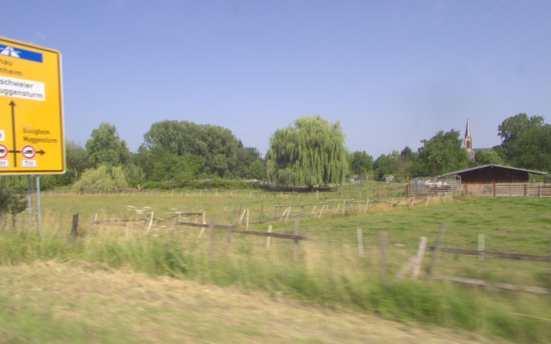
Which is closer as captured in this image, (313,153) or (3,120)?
(3,120)

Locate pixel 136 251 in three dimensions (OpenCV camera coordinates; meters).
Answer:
(-3.00, 1.65, 8.38)

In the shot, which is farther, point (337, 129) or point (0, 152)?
point (337, 129)

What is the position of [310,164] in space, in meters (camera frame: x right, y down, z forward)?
(6.13, -1.13, 67.92)

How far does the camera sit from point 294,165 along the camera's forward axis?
6780 cm

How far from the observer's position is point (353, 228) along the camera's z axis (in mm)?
23952

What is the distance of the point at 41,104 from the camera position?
1081 cm

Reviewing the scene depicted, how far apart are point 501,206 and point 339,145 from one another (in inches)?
1218

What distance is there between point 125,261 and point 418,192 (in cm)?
4703

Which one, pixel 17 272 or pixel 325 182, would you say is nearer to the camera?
pixel 17 272

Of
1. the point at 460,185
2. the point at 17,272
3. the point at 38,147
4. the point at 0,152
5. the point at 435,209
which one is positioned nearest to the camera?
the point at 17,272

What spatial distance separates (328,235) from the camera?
21.1 m

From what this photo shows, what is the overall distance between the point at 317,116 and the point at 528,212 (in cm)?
4477

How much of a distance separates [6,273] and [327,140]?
61.2 meters

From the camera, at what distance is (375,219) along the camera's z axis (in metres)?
28.8

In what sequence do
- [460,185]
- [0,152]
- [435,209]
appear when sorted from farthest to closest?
[460,185] → [435,209] → [0,152]

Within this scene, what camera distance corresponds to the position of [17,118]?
33.8ft

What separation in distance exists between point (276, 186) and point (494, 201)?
4277 centimetres

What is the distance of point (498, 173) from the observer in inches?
2034

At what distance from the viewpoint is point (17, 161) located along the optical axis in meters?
10.3

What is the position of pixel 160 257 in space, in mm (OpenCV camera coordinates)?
(-2391, 1713, 8067)

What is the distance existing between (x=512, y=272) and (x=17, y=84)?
48.3 ft

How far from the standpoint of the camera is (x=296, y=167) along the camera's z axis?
6720cm
